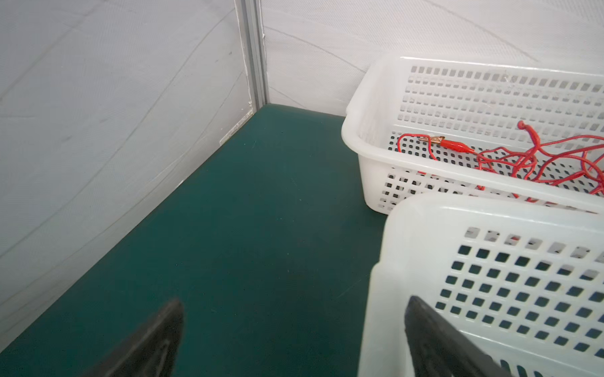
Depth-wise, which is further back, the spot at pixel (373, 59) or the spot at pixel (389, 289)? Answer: the spot at pixel (373, 59)
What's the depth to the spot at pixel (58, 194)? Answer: around 213 mm
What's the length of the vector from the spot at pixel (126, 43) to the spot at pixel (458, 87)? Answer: around 438 mm
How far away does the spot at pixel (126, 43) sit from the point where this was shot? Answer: around 238 mm
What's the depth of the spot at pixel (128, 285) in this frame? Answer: around 219 mm
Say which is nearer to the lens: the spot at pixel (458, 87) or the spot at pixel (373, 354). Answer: the spot at pixel (373, 354)
